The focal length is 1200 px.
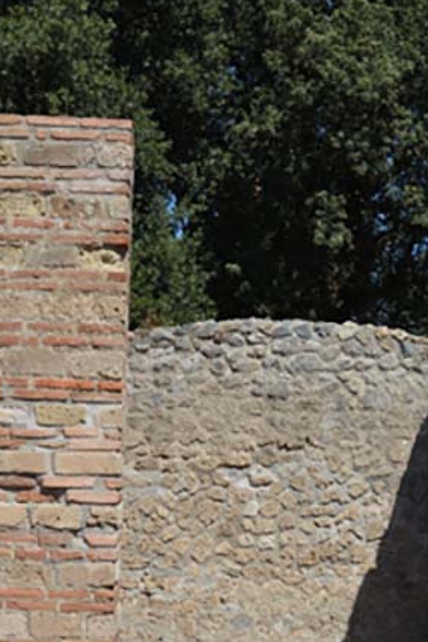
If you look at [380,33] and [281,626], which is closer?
[281,626]

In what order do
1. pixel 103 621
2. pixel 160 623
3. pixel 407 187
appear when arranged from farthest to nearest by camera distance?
pixel 407 187 > pixel 160 623 > pixel 103 621

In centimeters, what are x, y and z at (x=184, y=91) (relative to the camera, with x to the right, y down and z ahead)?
(-41, -328, 1757)

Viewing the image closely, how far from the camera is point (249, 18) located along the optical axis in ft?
59.4

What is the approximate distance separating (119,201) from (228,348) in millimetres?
4980

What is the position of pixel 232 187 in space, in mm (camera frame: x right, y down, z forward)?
(287, -1943, 17790)

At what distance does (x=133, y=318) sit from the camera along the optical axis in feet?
50.7

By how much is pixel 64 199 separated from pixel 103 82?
1101 centimetres

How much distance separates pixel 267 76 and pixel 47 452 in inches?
536

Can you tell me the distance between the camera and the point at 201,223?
17780mm

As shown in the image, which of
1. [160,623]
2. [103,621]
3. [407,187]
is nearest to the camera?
[103,621]

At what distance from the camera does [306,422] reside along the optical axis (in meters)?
10.1

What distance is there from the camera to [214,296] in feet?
58.6

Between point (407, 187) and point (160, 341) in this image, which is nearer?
point (160, 341)

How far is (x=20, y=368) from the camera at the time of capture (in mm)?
5205

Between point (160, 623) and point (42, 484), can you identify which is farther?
point (160, 623)

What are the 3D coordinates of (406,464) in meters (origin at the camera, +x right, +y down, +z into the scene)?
(1.67, 1.25, 10.25)

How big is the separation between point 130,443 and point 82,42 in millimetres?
7290

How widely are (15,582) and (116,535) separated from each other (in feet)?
1.56

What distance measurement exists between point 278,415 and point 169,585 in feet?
5.58

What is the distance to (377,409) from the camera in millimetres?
10265

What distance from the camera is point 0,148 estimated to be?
17.6 ft

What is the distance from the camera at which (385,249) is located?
17792 mm
